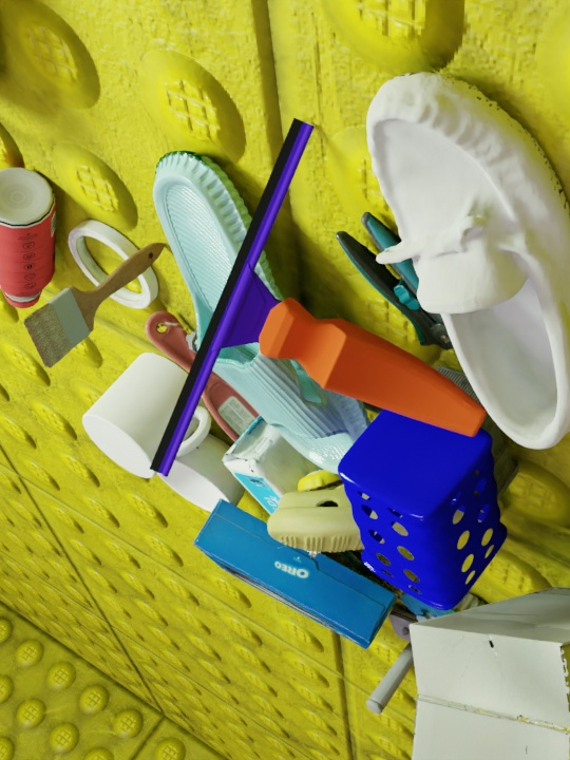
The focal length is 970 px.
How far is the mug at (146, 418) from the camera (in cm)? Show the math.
Opposite edges: (103, 453), (185, 371)
Real size ≈ 11.6 cm
Apparent size = √((185 - 103)² + (453 - 371)²) = 116 px
Distance from the camera = focal length · real size / apparent size = 970 · 11.6 / 116 = 97.0 cm
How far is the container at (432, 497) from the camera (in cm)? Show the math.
Opposite edges: (425, 423), (425, 604)
Real size ≈ 12.5 cm
Apparent size = 604 - 423 = 181 px
Distance from the camera = focal length · real size / apparent size = 970 · 12.5 / 181 = 67.0 cm
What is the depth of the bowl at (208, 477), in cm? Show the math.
Opposite edges: (179, 456), (240, 499)
Real size ≈ 8.1 cm
Apparent size = √((240 - 179)² + (499 - 456)²) = 75 px
Distance from the camera = focal length · real size / apparent size = 970 · 8.1 / 75 = 104.8 cm
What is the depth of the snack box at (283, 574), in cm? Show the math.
Opposite edges: (204, 522), (382, 622)
Real size ≈ 21.4 cm
Apparent size = √((382 - 204)² + (622 - 522)²) = 204 px
Distance from the camera = focal length · real size / apparent size = 970 · 21.4 / 204 = 101.8 cm
